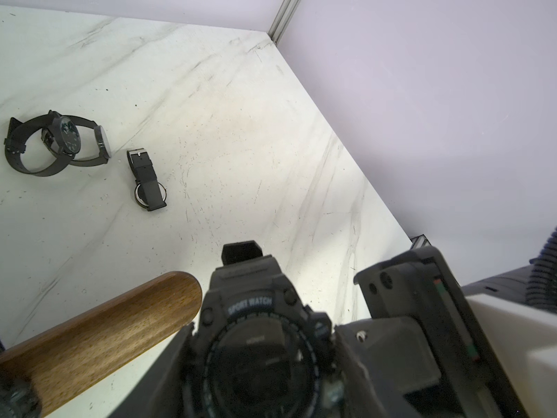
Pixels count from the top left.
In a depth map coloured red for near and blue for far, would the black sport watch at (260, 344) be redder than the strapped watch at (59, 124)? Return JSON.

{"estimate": "yes"}

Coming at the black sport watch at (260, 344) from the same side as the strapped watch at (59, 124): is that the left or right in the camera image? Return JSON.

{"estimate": "left"}

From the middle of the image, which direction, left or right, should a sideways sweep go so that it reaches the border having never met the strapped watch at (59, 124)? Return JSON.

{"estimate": "right"}

